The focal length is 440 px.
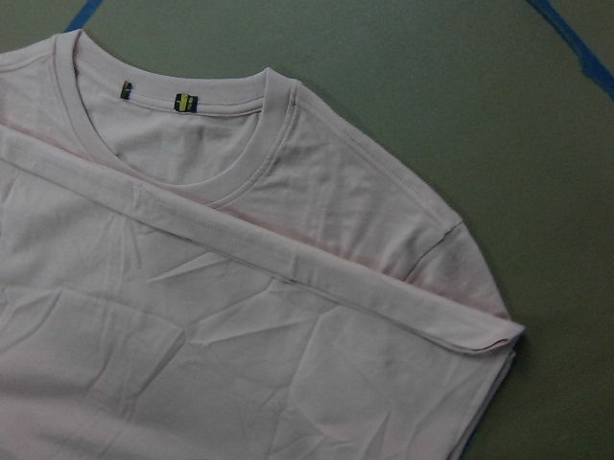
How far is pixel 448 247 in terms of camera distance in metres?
0.271

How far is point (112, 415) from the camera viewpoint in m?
0.352

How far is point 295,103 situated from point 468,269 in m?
0.151

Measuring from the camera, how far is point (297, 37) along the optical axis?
28.2 centimetres

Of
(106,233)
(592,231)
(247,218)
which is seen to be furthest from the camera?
(106,233)

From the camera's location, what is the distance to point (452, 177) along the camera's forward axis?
266mm

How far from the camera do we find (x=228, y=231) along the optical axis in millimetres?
310

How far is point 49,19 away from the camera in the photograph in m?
0.332

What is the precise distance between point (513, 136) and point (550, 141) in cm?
1.9

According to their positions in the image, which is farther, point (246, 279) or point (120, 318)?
point (120, 318)

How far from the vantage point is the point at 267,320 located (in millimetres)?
308

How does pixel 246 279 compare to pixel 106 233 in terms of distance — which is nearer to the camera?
pixel 246 279

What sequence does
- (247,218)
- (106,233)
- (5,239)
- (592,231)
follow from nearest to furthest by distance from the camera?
(592,231), (247,218), (106,233), (5,239)

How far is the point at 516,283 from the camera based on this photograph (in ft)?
0.859

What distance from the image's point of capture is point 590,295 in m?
0.252

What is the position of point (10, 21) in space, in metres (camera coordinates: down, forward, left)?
(-0.161, 0.342, 0.232)

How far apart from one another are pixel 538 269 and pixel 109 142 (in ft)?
0.994

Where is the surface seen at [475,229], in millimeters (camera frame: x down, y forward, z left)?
(1, 265, -100)

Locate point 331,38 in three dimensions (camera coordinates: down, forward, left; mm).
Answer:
(-118, 276, -14)

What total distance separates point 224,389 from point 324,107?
21.0 cm

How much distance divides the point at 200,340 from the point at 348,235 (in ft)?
0.444

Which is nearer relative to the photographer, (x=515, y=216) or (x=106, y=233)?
(x=515, y=216)

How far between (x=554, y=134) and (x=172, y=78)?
0.246m
